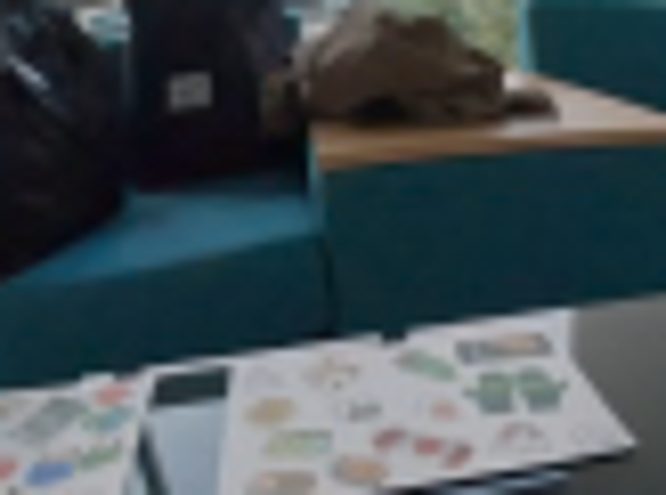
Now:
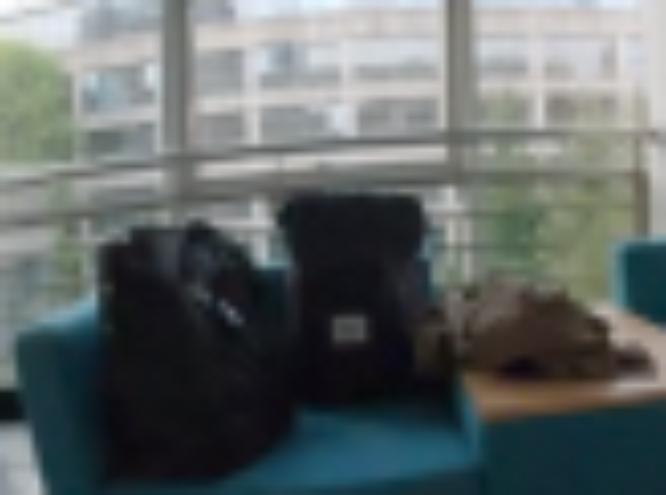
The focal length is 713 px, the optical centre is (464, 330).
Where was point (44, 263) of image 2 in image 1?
out of view
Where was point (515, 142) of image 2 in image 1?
out of view
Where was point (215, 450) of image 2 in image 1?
[2, 239]
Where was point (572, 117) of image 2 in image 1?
out of view
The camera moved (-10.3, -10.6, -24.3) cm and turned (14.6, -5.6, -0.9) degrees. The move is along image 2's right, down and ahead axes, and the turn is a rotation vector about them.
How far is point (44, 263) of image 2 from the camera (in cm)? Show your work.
Match in image 1: out of view, so can't triangulate
Depth by eye: about 281.3 cm
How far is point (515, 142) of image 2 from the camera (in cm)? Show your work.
Match in image 1: out of view, so can't triangulate
Depth by eye: about 295.1 cm
